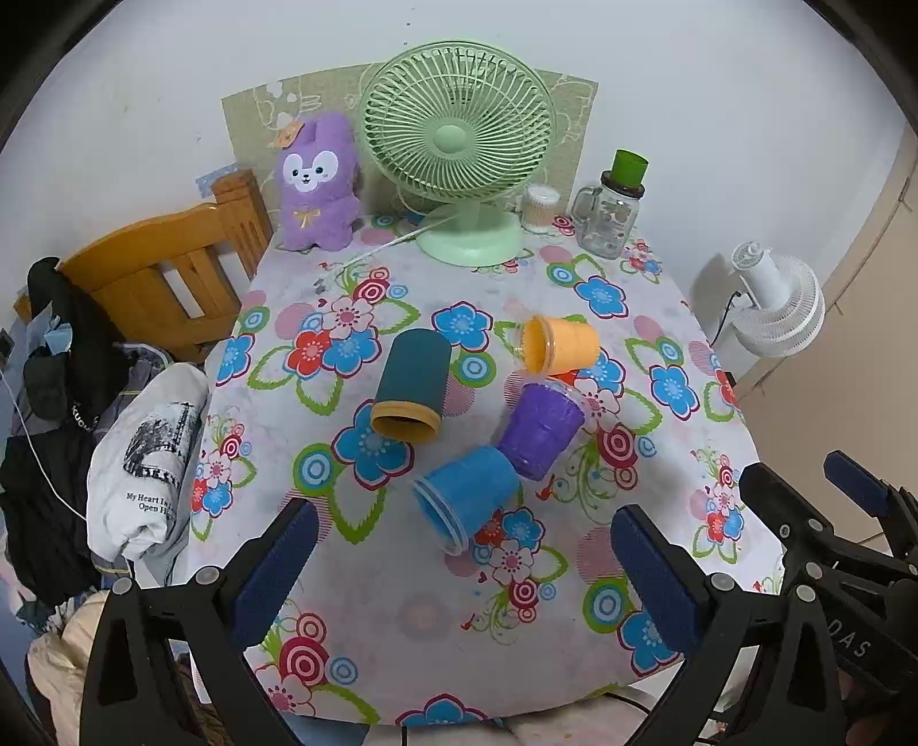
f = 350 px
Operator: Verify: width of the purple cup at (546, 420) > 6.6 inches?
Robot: no
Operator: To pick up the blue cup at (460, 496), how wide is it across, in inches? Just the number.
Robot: 2.3
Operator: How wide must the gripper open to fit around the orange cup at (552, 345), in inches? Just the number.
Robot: 2.4
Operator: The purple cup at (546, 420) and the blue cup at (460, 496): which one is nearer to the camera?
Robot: blue cup
